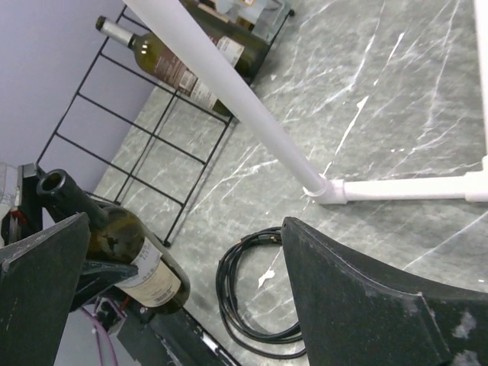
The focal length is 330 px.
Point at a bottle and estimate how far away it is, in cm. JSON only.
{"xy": [124, 243], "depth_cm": 34.0}
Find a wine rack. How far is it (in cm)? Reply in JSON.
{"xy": [130, 173], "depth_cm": 75.6}
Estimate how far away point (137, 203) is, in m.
0.716
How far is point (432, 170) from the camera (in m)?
0.406
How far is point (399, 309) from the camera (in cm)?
6.2
